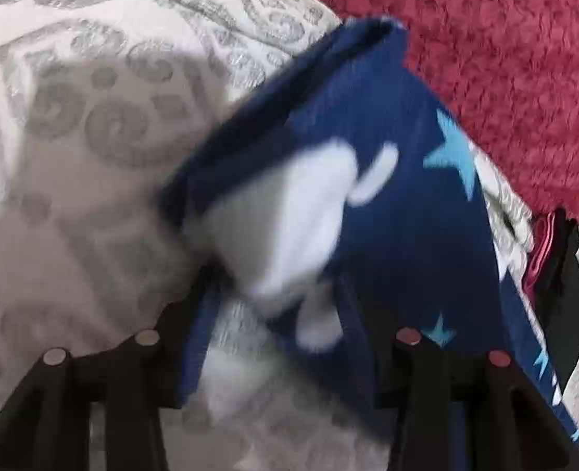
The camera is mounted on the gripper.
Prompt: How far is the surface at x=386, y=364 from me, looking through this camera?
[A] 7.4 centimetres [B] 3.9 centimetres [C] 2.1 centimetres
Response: A

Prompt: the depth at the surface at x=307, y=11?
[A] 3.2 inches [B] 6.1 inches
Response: B

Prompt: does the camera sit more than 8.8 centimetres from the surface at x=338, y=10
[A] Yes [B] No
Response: A

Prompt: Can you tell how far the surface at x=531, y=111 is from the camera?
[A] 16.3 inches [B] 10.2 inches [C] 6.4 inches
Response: B

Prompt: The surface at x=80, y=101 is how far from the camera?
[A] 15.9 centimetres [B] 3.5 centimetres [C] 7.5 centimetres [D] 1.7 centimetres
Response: C

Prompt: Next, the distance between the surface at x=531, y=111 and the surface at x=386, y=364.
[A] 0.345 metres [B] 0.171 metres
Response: A

